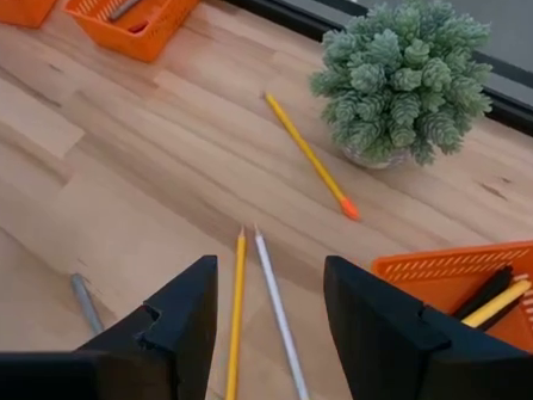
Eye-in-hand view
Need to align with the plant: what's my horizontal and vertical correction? right 11.2cm; up 4.2cm
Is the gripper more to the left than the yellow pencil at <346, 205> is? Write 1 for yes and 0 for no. 1
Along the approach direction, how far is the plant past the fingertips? 20.9cm
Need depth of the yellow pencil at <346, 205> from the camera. 38.1cm
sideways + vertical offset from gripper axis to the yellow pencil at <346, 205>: right 9.4cm; down 8.0cm
